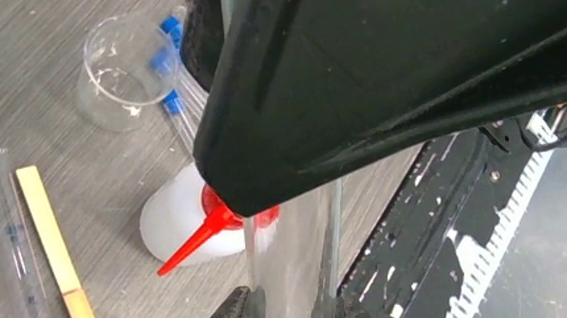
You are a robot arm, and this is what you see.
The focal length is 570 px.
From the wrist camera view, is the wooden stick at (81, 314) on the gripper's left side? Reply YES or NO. YES
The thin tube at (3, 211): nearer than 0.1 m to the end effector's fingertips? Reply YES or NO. NO
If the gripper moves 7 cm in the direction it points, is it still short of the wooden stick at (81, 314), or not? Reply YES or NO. YES
